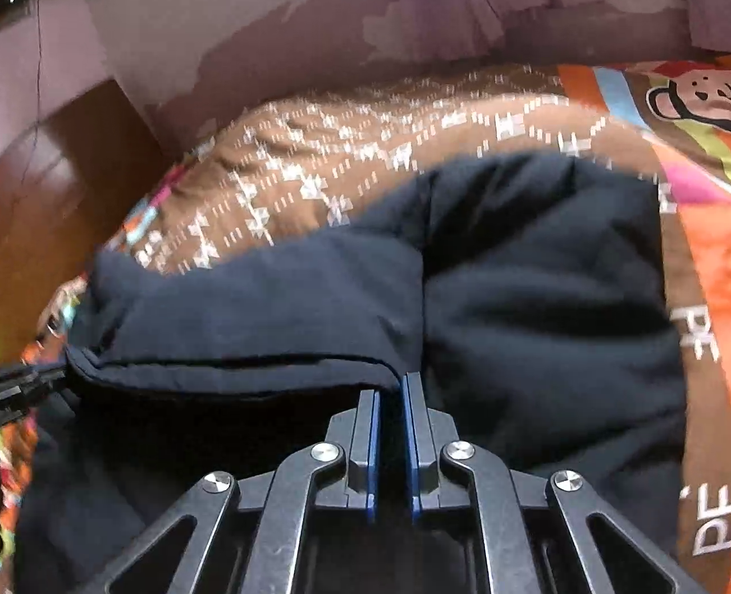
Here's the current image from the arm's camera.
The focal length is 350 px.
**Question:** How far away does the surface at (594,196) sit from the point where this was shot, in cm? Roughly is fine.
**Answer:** About 13 centimeters.

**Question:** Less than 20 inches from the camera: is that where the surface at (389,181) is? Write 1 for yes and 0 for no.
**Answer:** 1

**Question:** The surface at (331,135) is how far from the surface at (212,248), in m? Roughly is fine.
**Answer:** Roughly 0.31 meters in a straight line.

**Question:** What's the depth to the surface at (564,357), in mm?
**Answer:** It's 116 millimeters away.

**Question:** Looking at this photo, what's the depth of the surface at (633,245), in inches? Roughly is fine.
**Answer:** Roughly 4 inches from the viewpoint.

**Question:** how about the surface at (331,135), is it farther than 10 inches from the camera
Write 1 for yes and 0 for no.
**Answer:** 1

